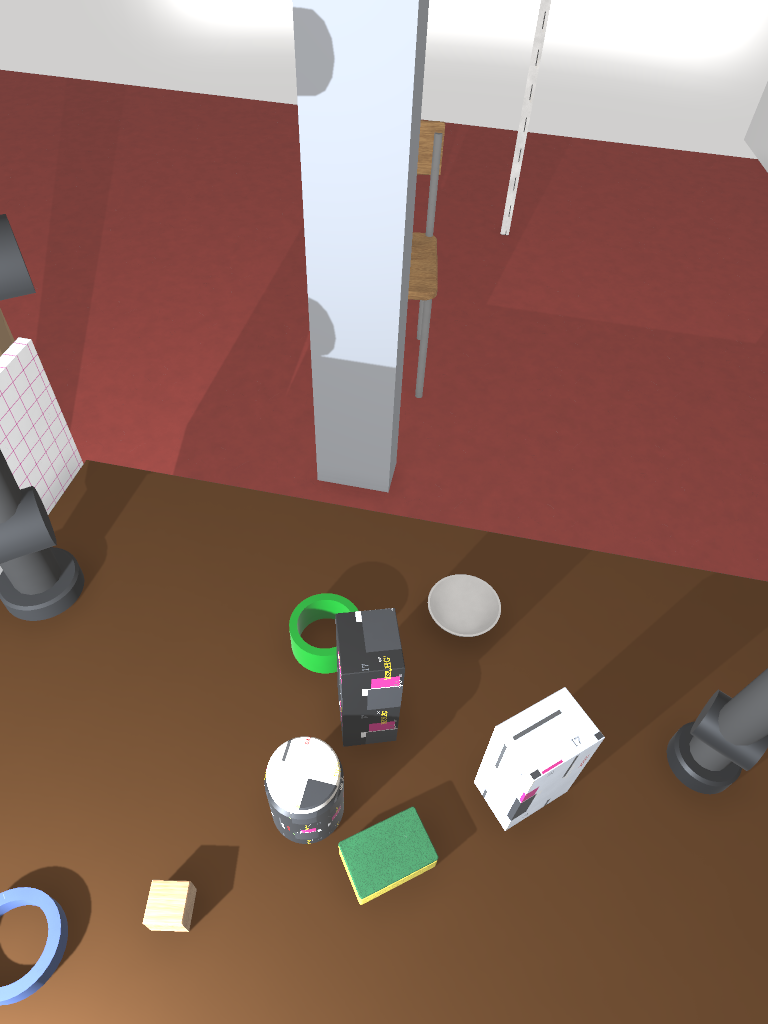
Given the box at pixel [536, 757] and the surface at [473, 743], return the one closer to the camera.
box at pixel [536, 757]

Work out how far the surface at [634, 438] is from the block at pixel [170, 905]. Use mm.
2296

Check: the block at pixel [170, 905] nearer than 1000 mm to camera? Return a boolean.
true

